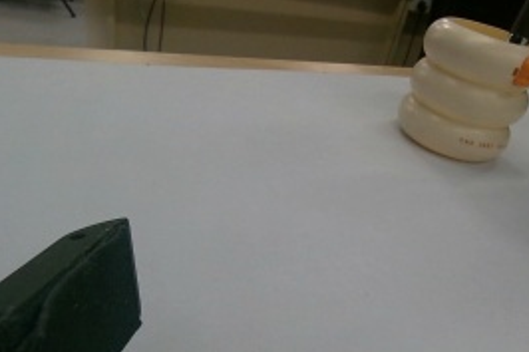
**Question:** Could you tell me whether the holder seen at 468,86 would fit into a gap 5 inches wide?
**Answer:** yes

